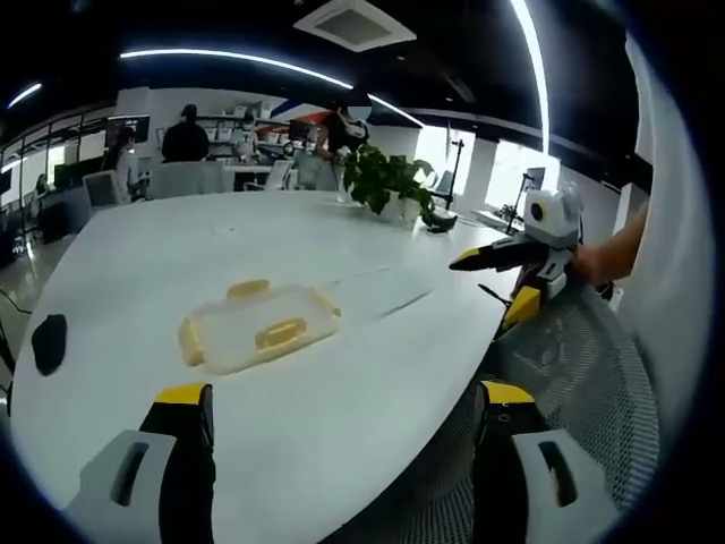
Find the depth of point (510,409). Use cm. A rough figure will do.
Maybe 7 cm.
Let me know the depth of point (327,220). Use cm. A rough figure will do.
Depth: 78 cm.
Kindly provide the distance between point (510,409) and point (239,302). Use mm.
Somewhere around 312 mm.
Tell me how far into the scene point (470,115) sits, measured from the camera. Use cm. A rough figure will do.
About 432 cm.
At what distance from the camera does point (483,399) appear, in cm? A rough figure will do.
I'd say 9 cm.
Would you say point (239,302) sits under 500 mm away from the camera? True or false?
true
